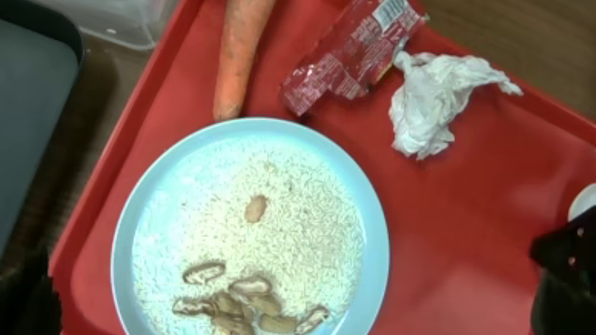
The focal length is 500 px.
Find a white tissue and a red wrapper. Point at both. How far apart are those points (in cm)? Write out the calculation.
White tissue: pixel (443, 77), depth: about 36.6 cm
Red wrapper: pixel (347, 62), depth: about 35.4 cm
Offset across the image: about 7.2 cm
Depth offset = 36.6 - 35.4 = 1.2 cm
Distance = sqrt(offset across the image^2 + depth offset^2) = sqrt(7.2^2 + 1.2^2) = 7.3 cm
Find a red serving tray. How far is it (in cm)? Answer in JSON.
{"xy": [473, 200], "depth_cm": 39.6}
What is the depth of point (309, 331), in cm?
34.3
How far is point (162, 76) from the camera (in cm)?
34.0
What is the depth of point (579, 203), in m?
0.413
